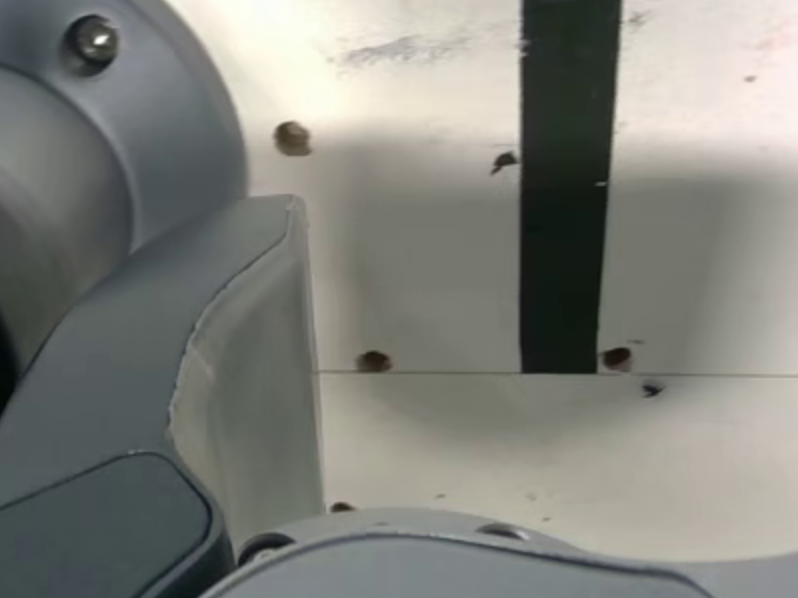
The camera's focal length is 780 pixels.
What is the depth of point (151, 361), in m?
0.085
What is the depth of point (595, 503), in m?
0.238
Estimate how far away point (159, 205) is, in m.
0.179
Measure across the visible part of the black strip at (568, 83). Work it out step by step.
Real size: about 1.9 cm
Endpoints: (522, 80), (614, 86)
Apparent size = sqrt((614 - 522)^2 + (86 - 80)^2) = 92 px
